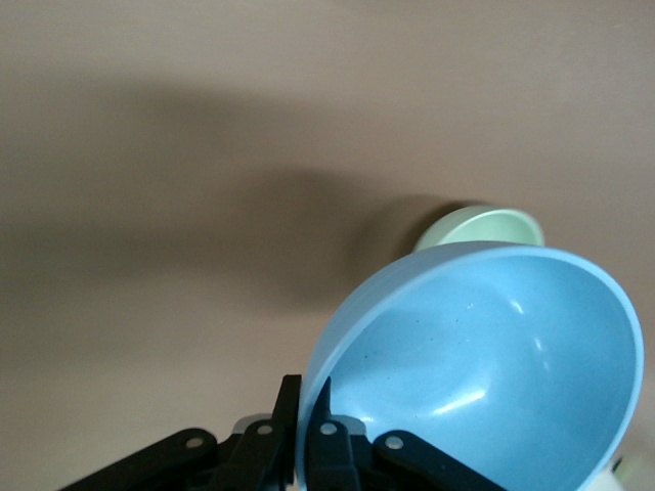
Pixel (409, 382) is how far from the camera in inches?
7.6 inches
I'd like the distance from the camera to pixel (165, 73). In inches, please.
10.6 inches
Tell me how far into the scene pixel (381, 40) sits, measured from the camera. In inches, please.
11.8 inches
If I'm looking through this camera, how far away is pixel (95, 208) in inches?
11.6 inches
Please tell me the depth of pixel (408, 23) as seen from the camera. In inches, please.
11.8 inches
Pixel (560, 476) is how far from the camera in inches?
6.7 inches
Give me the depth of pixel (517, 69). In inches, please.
13.6 inches
